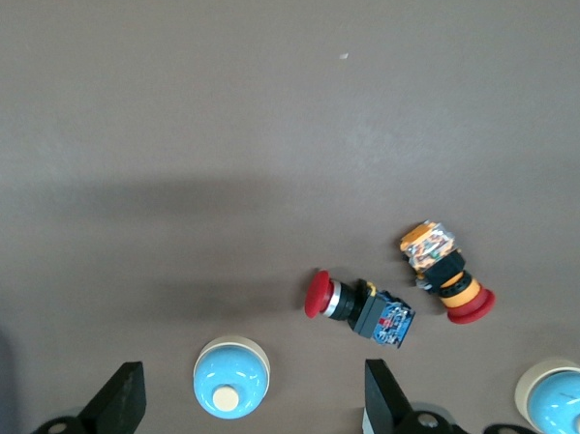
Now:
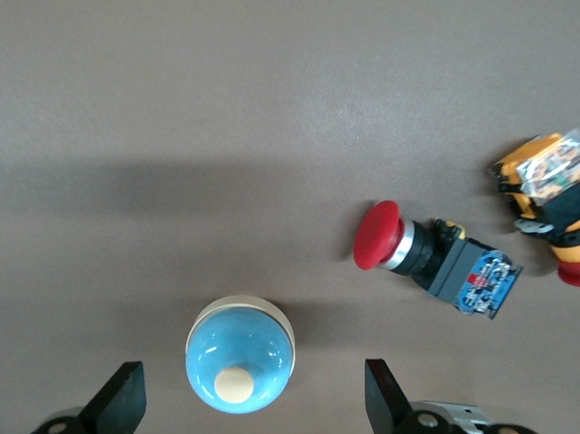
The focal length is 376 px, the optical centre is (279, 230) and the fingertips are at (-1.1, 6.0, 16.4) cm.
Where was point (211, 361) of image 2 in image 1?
[210, 382]
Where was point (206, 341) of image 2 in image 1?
[207, 369]
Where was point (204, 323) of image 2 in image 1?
[206, 356]
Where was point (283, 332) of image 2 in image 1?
[259, 361]
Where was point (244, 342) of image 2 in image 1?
[232, 369]
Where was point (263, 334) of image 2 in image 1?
[245, 364]
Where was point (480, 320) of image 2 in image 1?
[390, 348]
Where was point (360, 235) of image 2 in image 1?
[308, 293]
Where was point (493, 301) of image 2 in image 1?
[398, 335]
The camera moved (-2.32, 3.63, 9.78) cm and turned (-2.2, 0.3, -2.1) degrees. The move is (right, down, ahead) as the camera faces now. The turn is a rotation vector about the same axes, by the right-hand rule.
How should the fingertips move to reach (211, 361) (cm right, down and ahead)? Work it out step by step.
Same point in image 1: (210, 382)
Lens distortion: small
Without the rotation = (210, 382) rotated by (2.2, -0.3, 2.1) degrees = (204, 363)
Disparity in x = 204 - 211 = -7 px, too small to triangulate
Estimated depth ≈ 19.0 cm
Right of the camera = (x - centre x) · depth / focal length = (211 - 279) · 19.0 / 376 = -3.4 cm
Down from the camera = (y - centre y) · depth / focal length = (361 - 230) · 19.0 / 376 = 6.6 cm
From the fingertips = (right, down, depth) - fingertips = (-3.4, 6.6, 19.0) - (-1.1, 6.0, 16.4) = (-2.3, 0.6, 2.6) cm
Between the fingers? no
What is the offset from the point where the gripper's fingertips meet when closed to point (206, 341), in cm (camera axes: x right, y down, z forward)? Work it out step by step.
Same point in image 1: (207, 369)
Lens distortion: small
Without the rotation = (207, 369) rotated by (2.2, -0.3, 2.1) degrees = (201, 350)
Disparity in y = 350 - 341 = 9 px, too small to triangulate
Estimated depth ≈ 19.2 cm
Right of the camera = (x - centre x) · depth / focal length = (206 - 279) · 19.2 / 376 = -3.7 cm
Down from the camera = (y - centre y) · depth / focal length = (341 - 230) · 19.2 / 376 = 5.7 cm
From the fingertips = (right, down, depth) - fingertips = (-3.7, 5.7, 19.2) - (-1.1, 6.0, 16.4) = (-2.6, -0.3, 2.8) cm
Between the fingers? no
